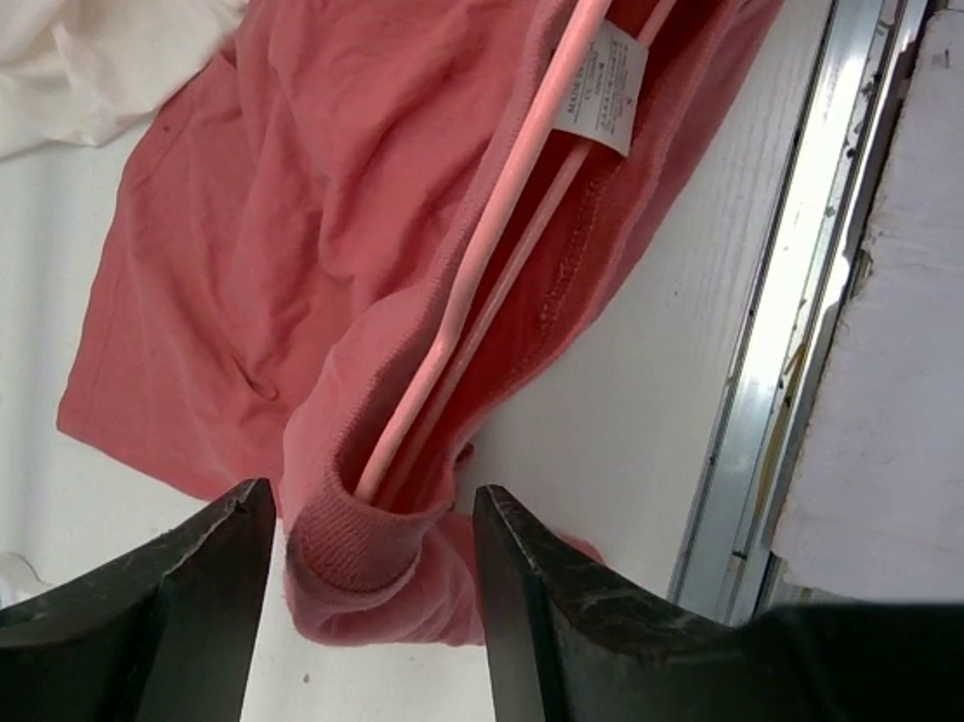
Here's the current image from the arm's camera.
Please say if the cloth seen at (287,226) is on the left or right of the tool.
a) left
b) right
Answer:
a)
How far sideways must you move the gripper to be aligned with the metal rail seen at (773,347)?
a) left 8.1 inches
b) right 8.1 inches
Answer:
b)
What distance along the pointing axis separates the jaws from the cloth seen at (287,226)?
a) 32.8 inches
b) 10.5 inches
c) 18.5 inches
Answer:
b)
